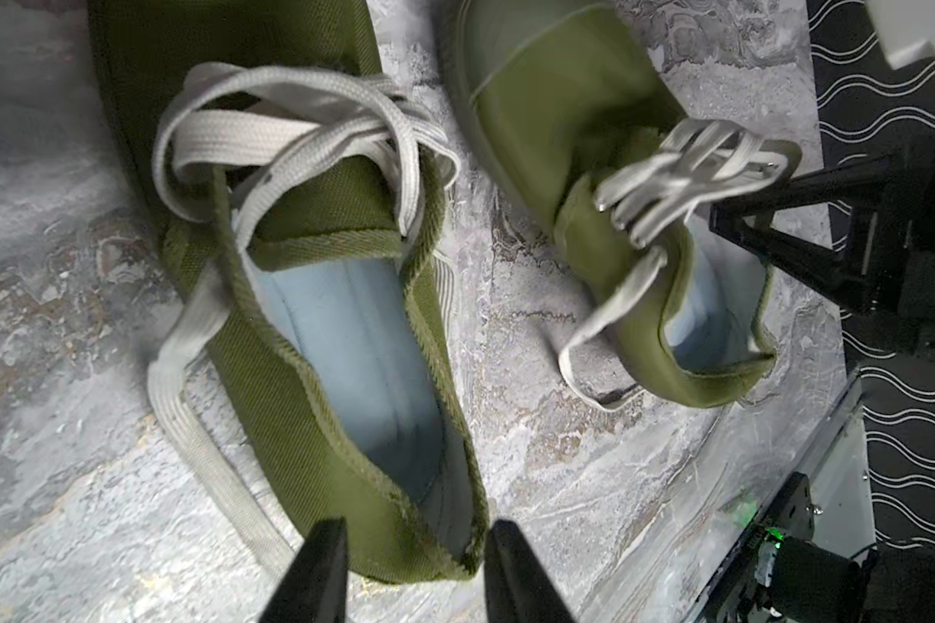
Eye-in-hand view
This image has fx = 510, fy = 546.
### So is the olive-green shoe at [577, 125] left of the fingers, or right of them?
Right, as far as I can tell.

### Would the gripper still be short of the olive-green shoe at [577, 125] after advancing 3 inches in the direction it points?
Yes

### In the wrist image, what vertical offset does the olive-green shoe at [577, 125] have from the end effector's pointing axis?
Estimate: 1.3 inches up.

